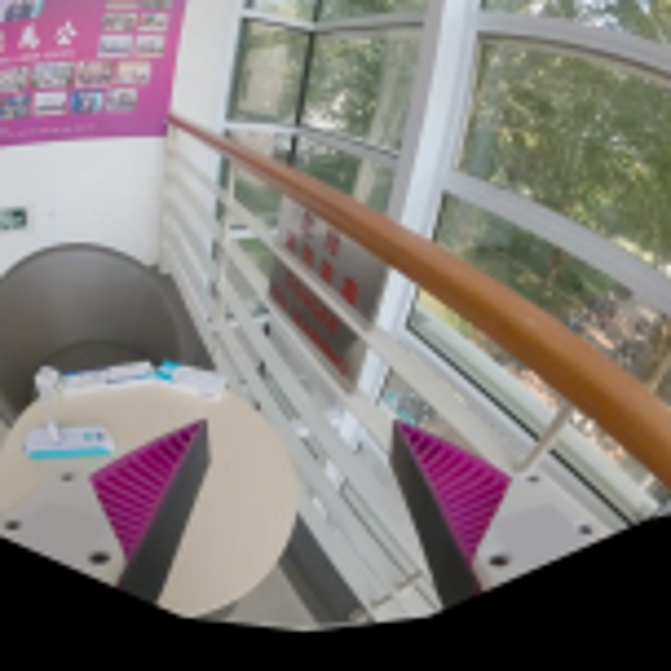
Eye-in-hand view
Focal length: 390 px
In terms of depth, which comes first from the camera: the spot @ column 77, row 311 or the wooden handrail @ column 474, row 284?
The wooden handrail
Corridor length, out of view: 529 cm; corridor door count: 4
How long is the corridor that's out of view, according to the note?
The note gives the corridor's length as 529 cm.
Distance from pixel column 6, row 218 to the round beige table @ column 218, row 540? (in metres)
~2.43 m
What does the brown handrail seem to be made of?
Wood, by the look of it
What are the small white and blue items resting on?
A round beige tabletop
For this image, determine the depth of pixel column 103, row 165. (in metres)
~1.91 m
Checking: how far is pixel column 311, row 24 from my camera right now? (in metres)
~2.06 m
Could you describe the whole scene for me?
A gripper with magenta ribbed fingers is held over a round beige table with a few white and blue items on it, next to a dark grey rounded chair. A railing with a brown top rail runs alongside tall windows with trees outside. A pink poster with photos and white characters hangs on the white wall.
